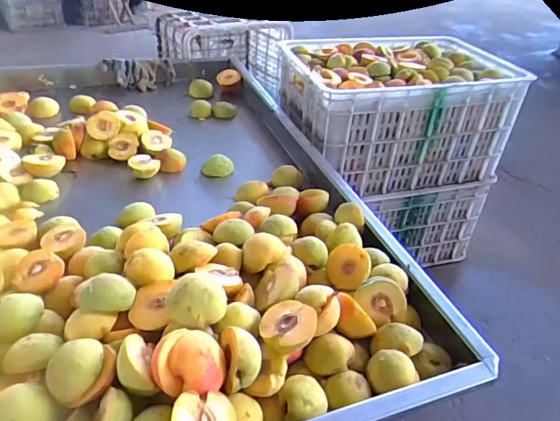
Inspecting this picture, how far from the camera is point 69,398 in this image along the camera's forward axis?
423mm

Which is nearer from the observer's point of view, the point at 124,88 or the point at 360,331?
the point at 360,331

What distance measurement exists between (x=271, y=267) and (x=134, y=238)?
184 millimetres

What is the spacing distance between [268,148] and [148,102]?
37.7 cm

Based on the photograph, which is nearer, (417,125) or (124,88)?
(417,125)

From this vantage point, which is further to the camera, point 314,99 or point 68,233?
point 314,99

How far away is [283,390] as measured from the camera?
471 millimetres

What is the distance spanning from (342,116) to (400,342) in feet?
1.903

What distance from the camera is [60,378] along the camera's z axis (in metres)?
0.427

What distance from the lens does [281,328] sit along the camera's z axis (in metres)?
0.489

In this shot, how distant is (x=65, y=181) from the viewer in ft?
2.869

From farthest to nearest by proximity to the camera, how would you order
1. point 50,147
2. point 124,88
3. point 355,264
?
point 124,88, point 50,147, point 355,264

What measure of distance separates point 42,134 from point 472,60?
1.115 metres

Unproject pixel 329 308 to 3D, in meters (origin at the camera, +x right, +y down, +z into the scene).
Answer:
(0.058, 0.114, 0.532)

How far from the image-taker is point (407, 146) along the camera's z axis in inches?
43.86

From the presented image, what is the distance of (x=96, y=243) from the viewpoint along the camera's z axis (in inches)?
27.40

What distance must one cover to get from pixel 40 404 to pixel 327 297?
30.6 centimetres

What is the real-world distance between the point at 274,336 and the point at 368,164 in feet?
2.317

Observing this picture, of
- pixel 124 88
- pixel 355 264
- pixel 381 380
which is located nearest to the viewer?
pixel 381 380

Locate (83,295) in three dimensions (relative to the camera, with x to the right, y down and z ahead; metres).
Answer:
(-0.216, 0.093, 0.503)

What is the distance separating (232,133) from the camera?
3.748 ft

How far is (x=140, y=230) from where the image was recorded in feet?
2.007

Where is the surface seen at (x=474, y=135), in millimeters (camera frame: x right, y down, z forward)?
(509, -195, 1194)
